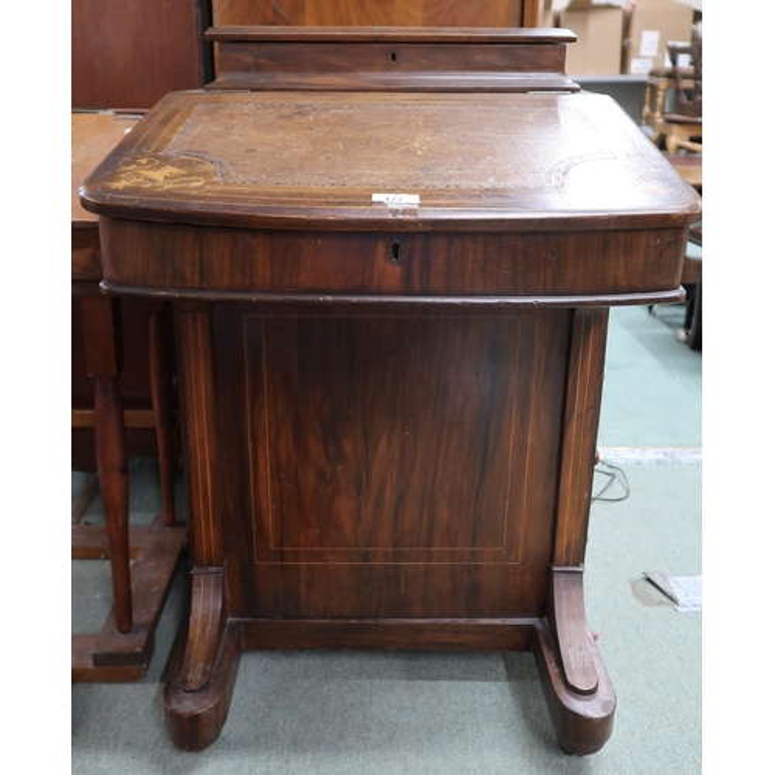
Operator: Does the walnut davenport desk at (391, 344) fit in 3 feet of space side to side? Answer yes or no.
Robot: Yes.
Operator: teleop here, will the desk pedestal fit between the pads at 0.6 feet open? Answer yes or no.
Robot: No.
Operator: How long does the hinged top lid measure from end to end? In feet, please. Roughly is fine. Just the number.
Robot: 2
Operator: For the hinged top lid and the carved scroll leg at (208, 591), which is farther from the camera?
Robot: carved scroll leg
